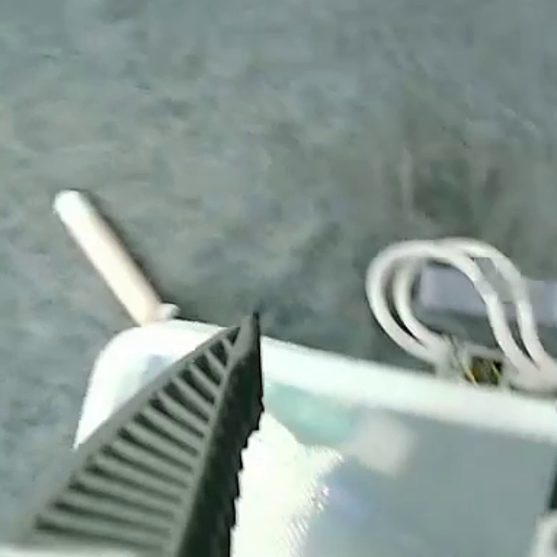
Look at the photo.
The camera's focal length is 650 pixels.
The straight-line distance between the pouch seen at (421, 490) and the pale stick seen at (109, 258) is 6.0 inches.
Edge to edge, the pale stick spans 0.6 inches.
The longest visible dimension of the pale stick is 2.7 inches.
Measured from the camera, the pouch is 9.9 inches away.
